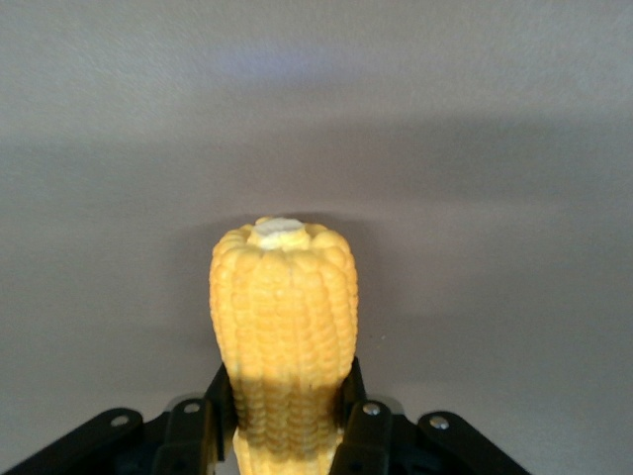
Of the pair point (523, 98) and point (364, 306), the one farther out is point (364, 306).
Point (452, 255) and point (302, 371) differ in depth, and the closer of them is point (302, 371).
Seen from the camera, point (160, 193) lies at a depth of 15.3cm.
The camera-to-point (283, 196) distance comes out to 15.2cm.
